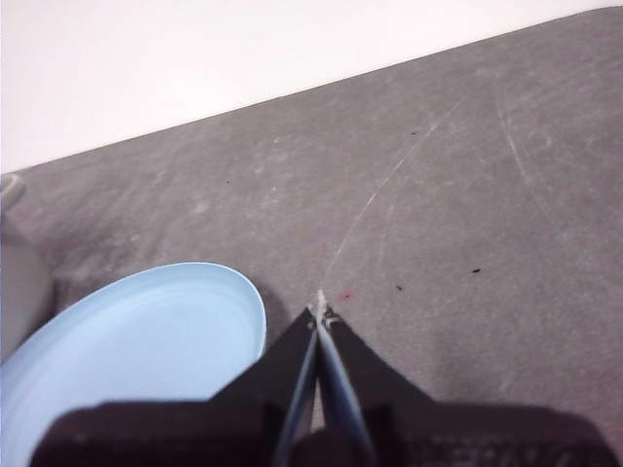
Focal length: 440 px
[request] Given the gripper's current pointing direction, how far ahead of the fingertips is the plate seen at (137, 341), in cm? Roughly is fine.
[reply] Along the gripper's pointing direction, the plate seen at (137, 341) lies ahead of the fingertips by 16 cm.
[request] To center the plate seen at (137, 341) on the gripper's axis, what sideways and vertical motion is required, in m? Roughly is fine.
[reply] Aligning the claw with the plate seen at (137, 341) in the tool frame takes 0.13 m to the left and 0.12 m down.
